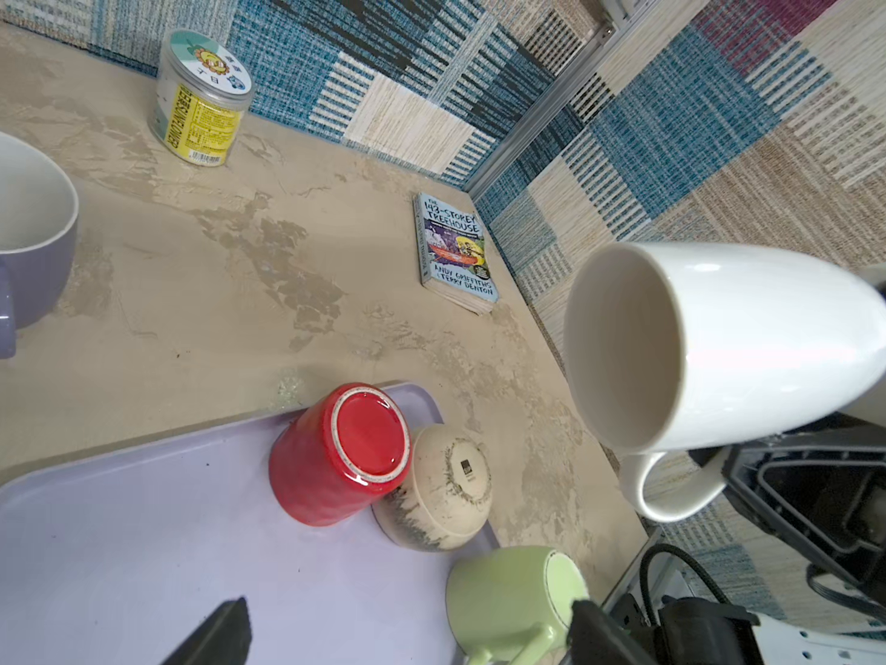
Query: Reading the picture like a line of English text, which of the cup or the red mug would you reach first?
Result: the red mug
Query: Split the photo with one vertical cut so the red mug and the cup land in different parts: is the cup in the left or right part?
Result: right
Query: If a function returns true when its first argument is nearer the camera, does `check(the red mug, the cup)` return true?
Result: no
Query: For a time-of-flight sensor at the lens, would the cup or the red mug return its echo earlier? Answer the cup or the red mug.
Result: the cup
